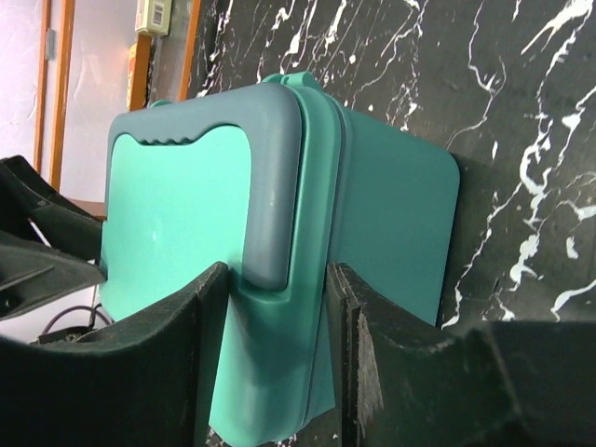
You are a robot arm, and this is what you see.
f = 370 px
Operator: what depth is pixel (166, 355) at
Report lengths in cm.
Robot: About 7.3 centimeters
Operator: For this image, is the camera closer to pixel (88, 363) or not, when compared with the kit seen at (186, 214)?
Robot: Yep
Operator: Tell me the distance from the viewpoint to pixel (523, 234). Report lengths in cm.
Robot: About 20.8 centimeters
